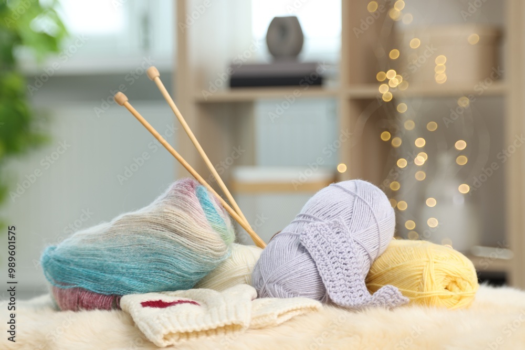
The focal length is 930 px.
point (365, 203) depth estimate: 815 mm
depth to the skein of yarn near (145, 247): 781 mm
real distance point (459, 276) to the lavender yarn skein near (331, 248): 117 mm
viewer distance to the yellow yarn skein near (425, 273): 799 mm
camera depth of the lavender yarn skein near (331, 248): 788 mm
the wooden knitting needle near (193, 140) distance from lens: 860 mm
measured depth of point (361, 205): 813 mm
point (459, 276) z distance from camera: 805 mm
